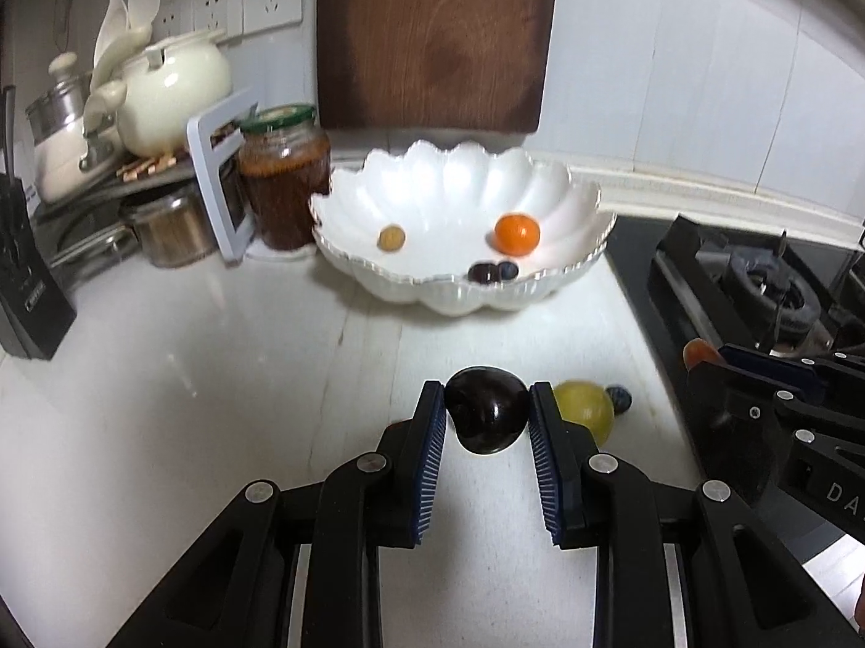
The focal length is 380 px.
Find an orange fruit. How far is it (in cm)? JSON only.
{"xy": [516, 231], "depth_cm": 35.6}
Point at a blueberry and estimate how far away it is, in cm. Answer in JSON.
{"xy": [478, 270], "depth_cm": 32.0}
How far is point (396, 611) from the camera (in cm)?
14.4
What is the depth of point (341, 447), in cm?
21.8
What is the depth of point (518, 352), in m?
0.291
